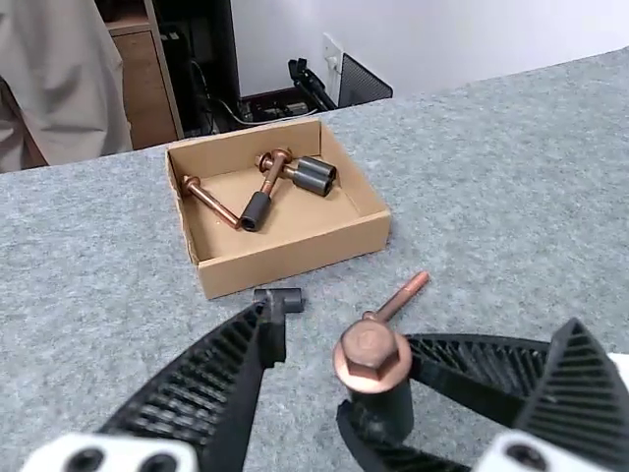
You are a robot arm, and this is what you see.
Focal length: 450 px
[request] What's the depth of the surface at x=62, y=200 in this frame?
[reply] 486 mm
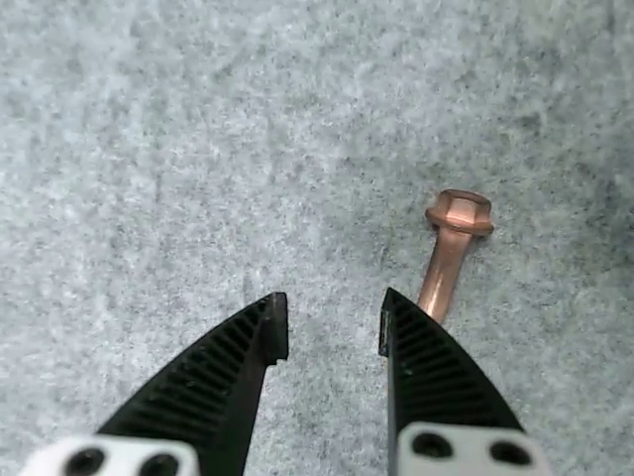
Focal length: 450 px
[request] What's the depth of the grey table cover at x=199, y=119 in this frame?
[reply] 138 mm
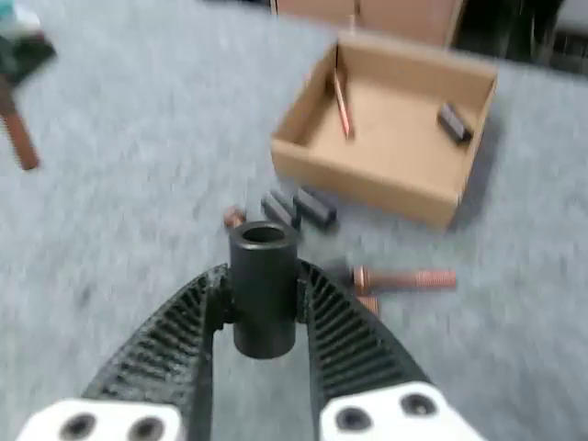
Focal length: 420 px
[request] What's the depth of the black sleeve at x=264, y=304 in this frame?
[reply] 119 mm
